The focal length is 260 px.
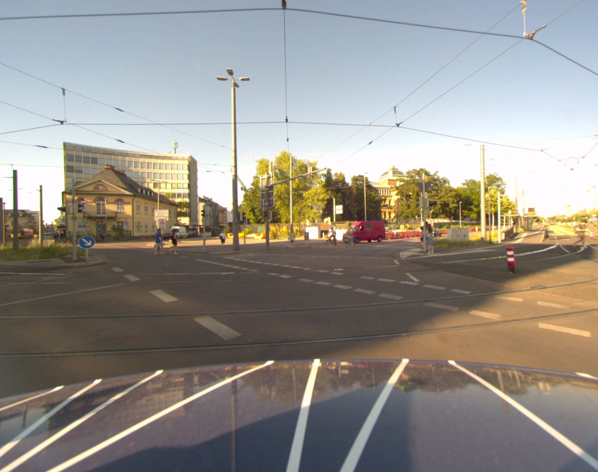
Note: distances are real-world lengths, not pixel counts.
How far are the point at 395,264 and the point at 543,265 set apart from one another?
597 centimetres

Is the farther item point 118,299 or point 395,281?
point 395,281

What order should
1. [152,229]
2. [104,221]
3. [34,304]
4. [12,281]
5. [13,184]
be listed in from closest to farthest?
[34,304] < [12,281] < [13,184] < [104,221] < [152,229]

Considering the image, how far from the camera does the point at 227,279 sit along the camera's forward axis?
30.2ft

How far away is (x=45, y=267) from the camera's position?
45.2 ft

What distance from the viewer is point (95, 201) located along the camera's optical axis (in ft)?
169

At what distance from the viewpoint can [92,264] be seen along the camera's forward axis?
13.5 meters

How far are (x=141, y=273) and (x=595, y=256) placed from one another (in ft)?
69.1

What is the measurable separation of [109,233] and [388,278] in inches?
2089

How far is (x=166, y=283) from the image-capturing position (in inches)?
349

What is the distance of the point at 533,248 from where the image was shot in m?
16.7

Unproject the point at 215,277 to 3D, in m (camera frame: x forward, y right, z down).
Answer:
(9.49, -2.89, 1.46)

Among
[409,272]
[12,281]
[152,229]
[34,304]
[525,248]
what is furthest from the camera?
[152,229]

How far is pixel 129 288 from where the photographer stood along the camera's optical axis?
27.5 ft

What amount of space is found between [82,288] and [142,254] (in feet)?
43.8

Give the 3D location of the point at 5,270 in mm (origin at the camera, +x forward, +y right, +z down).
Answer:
(13023, -13287, 1554)

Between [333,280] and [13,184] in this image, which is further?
[13,184]

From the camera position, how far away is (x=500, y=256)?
518 inches

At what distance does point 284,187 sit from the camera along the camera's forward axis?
61.5 m

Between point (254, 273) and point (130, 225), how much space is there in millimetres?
53417

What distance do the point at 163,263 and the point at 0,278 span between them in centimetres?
544

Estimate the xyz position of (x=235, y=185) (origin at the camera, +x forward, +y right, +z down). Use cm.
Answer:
(2172, -511, -417)

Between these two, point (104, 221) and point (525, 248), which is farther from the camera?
point (104, 221)
